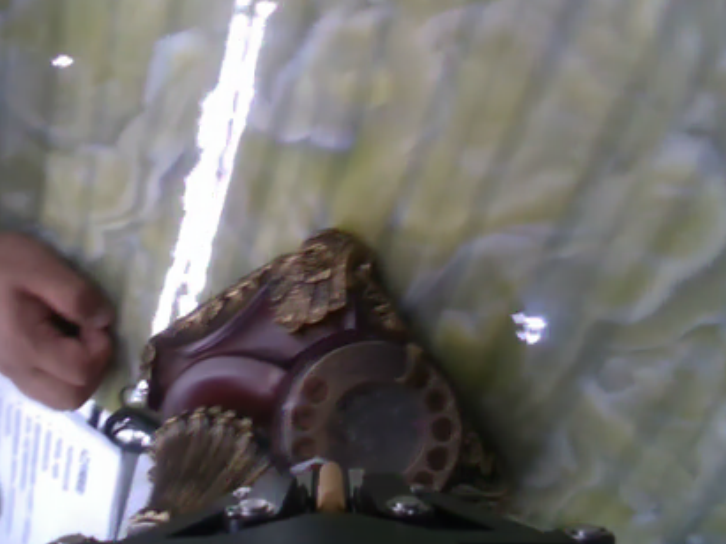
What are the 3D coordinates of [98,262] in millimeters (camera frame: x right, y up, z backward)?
(-180, 7, -540)

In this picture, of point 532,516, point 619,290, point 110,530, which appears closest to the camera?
point 619,290

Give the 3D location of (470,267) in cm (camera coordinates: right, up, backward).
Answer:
(5.6, 0.2, -41.4)

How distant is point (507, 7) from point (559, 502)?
26.1 centimetres

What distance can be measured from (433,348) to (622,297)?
108mm

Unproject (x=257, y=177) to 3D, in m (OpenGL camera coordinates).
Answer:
(-0.061, 0.054, -0.456)

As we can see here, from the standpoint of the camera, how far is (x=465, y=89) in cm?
38.2

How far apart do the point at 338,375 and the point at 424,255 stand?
0.09m

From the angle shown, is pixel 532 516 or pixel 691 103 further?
pixel 532 516

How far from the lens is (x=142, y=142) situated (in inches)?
19.08

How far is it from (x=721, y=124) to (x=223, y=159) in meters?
0.26

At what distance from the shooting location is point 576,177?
373 millimetres

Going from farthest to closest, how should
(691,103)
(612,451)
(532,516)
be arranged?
1. (532,516)
2. (612,451)
3. (691,103)

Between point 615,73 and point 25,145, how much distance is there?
15.03 inches

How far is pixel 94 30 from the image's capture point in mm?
471

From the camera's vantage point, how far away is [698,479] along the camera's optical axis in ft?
1.31

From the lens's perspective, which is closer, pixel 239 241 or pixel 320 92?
pixel 320 92

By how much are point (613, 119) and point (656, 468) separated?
178 mm

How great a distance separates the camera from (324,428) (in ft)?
1.21

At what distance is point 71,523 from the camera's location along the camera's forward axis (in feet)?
2.17

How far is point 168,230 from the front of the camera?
1.643 feet

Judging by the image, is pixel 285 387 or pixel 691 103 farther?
pixel 285 387

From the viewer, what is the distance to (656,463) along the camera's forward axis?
1.335 ft
